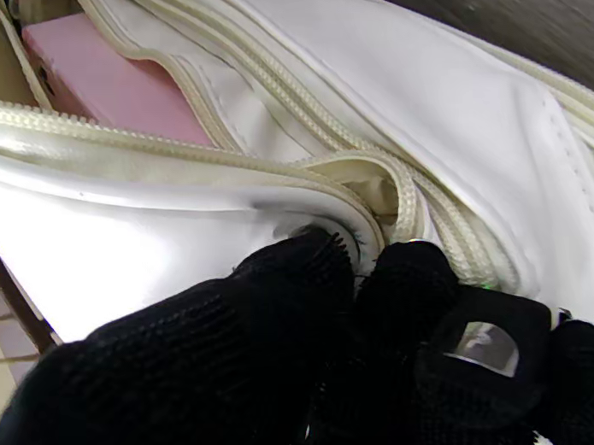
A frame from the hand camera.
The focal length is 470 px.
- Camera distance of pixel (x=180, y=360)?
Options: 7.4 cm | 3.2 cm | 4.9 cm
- 7.4 cm
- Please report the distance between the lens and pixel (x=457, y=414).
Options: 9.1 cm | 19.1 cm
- 9.1 cm
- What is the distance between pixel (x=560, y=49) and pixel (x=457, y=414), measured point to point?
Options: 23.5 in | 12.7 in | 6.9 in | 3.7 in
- 3.7 in
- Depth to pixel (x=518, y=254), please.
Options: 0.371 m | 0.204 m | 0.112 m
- 0.112 m
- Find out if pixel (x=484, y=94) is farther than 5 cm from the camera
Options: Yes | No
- Yes
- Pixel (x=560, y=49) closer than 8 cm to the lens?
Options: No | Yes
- No
